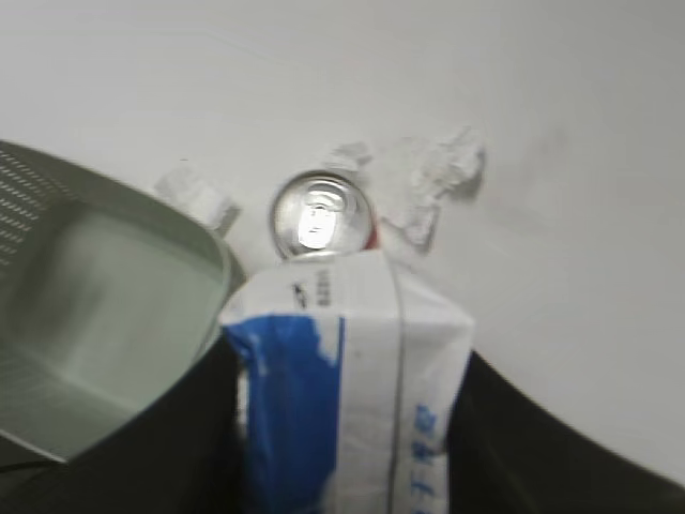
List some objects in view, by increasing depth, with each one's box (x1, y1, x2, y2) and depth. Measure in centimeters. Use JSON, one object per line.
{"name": "soda can", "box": [270, 170, 376, 259], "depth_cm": 27.1}
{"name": "green plastic basket", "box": [0, 141, 242, 460], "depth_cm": 41.8}

